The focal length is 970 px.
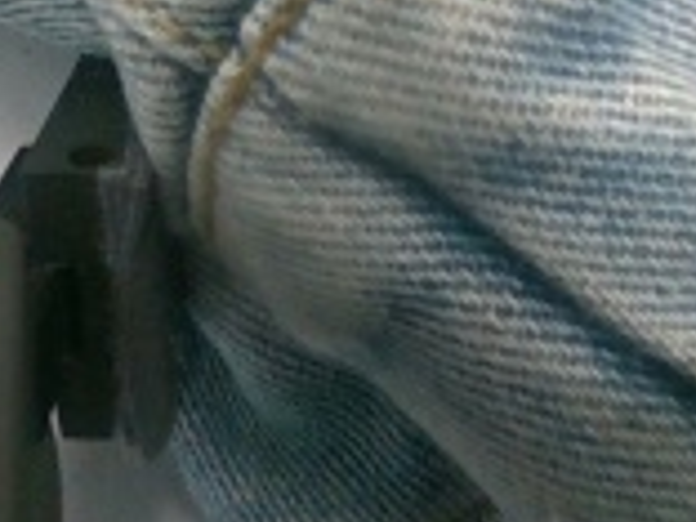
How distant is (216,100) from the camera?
6.4cm

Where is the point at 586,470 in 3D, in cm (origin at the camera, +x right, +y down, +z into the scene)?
(1.5, 1.3, 6.3)

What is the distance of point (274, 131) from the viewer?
6.4cm

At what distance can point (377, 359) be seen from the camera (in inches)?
2.68

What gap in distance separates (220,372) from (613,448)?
3.4 centimetres

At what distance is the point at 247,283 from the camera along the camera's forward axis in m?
0.074

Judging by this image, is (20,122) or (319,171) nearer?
(319,171)

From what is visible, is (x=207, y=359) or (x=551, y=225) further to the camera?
(x=207, y=359)

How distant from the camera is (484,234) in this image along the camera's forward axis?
0.204 feet

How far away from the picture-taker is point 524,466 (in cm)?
6.5

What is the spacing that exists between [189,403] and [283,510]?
12 millimetres

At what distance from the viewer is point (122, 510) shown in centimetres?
10.0

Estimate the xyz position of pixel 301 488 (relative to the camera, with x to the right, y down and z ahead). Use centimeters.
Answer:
(-0.4, 1.8, 7.9)

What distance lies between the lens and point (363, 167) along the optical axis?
0.063m

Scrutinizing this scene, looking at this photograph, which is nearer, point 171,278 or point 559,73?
point 559,73

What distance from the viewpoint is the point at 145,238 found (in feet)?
0.239

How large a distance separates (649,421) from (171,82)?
0.127 feet

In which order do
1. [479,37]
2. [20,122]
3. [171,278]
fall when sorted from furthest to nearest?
[20,122] → [171,278] → [479,37]

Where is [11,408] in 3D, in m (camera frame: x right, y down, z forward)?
(-0.019, 0.008, 0.054)

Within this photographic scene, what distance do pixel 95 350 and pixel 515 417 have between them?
3.3 cm

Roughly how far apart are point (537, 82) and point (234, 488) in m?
0.043

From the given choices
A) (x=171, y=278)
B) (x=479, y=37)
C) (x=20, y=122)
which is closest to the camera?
(x=479, y=37)

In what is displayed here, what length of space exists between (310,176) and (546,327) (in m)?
0.018
